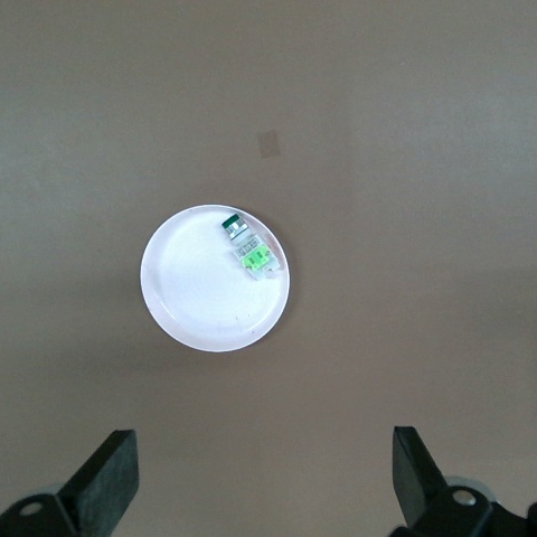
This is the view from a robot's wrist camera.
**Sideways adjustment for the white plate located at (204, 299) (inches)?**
left: 4.3

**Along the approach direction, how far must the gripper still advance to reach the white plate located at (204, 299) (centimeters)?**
39.6

